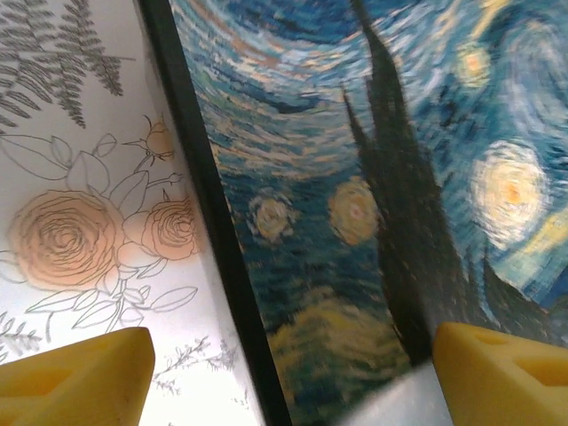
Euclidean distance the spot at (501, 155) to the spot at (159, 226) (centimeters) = 12.9
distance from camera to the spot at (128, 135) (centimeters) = 14.3
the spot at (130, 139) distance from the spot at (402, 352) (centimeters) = 12.8
